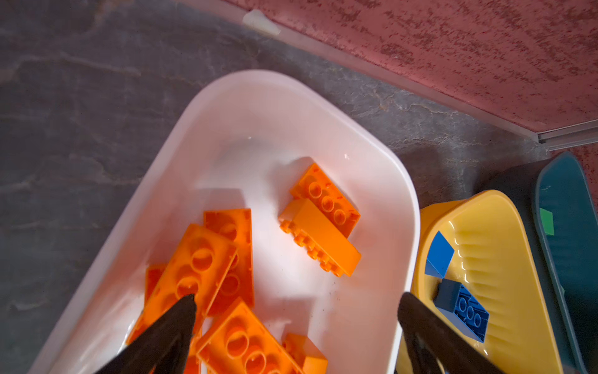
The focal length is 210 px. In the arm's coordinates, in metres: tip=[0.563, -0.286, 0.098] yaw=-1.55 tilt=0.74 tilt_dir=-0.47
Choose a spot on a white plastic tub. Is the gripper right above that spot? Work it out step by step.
White plastic tub: at (252, 127)
Going straight down, the gripper lands at: (256, 272)
Gap right in the picture ~ -0.011 m
Gap up in the picture ~ 0.100 m
Picture right, in the arm's axes = (cos(yaw), sin(yaw)) = (cos(-1.55), sin(-1.55)) = (0.021, -1.000)
Picture up, in the arm's axes = (-sin(yaw), cos(yaw)) = (1.000, 0.021)
Move = gap right * picture right + gap up * picture up = -0.011 * (0.021, -1.000) + 0.100 * (1.000, 0.021) = (0.100, 0.013) m
New position = tip + move = (0.563, -0.286) + (0.100, 0.013) = (0.663, -0.273) m
Distance to move = sqrt(0.100**2 + 0.013**2) = 0.101 m
Lined up (within 0.02 m)? 0.101 >= 0.02, so no
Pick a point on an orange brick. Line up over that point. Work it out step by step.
Orange brick: at (314, 187)
Going straight down, the gripper lands at: (256, 272)
Gap right in the picture ~ 0.044 m
Gap up in the picture ~ 0.062 m
Picture right, in the arm's axes = (cos(yaw), sin(yaw)) = (cos(-1.55), sin(-1.55)) = (0.021, -1.000)
Picture up, in the arm's axes = (-sin(yaw), cos(yaw)) = (1.000, 0.021)
Move = gap right * picture right + gap up * picture up = 0.044 * (0.021, -1.000) + 0.062 * (1.000, 0.021) = (0.063, -0.043) m
New position = tip + move = (0.563, -0.286) + (0.063, -0.043) = (0.626, -0.329) m
Distance to move = sqrt(0.063**2 + (-0.043)**2) = 0.076 m
Lined up already (within 0.02 m)? 0.076 >= 0.02, so no
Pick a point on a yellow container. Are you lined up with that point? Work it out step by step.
Yellow container: at (480, 225)
Going straight down, the gripper lands at: (256, 272)
Gap right in the picture ~ 0.245 m
Gap up in the picture ~ 0.033 m
Picture right, in the arm's axes = (cos(yaw), sin(yaw)) = (cos(-1.55), sin(-1.55)) = (0.021, -1.000)
Picture up, in the arm's axes = (-sin(yaw), cos(yaw)) = (1.000, 0.021)
Move = gap right * picture right + gap up * picture up = 0.245 * (0.021, -1.000) + 0.033 * (1.000, 0.021) = (0.038, -0.244) m
New position = tip + move = (0.563, -0.286) + (0.038, -0.244) = (0.601, -0.530) m
Distance to move = sqrt(0.038**2 + (-0.244)**2) = 0.247 m
Lined up (within 0.02 m)? 0.247 >= 0.02, so no
